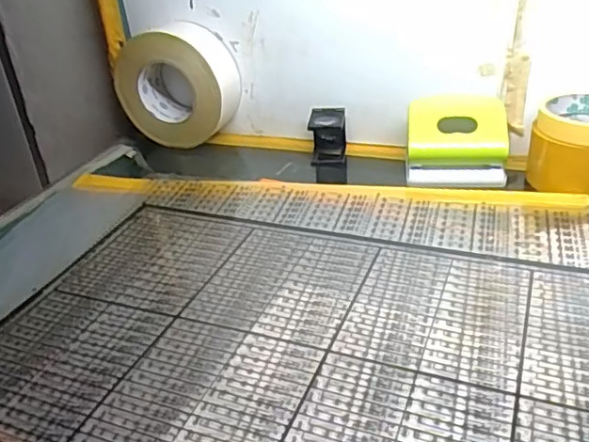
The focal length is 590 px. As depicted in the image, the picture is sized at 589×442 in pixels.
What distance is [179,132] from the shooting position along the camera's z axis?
0.731 m

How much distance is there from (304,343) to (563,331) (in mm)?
178

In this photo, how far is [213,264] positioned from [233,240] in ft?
0.136

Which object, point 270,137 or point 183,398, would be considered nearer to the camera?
point 183,398

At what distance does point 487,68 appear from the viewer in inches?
24.21

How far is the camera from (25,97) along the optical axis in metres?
0.950

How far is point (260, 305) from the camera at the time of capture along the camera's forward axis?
17.83 inches

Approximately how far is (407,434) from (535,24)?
44.2 cm

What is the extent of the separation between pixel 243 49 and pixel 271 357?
17.09 inches

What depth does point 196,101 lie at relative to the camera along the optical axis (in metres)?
0.702

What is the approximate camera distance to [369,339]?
410mm

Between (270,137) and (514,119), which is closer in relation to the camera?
(514,119)

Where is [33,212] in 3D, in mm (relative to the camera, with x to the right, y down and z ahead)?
(-279, -10, 624)

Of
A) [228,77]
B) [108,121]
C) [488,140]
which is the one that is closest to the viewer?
[488,140]

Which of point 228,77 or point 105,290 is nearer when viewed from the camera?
point 105,290

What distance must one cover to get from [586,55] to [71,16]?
2.222 feet

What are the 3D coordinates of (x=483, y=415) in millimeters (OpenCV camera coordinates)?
(112, 115, 346)

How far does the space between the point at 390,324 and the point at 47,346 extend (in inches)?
9.94

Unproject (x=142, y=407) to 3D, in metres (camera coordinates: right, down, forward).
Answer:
(-0.096, 0.118, 0.371)

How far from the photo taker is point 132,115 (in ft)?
2.430

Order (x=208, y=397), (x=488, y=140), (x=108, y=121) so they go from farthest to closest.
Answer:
(x=108, y=121)
(x=488, y=140)
(x=208, y=397)

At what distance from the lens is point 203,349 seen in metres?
0.412

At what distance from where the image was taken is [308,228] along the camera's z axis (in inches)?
21.75
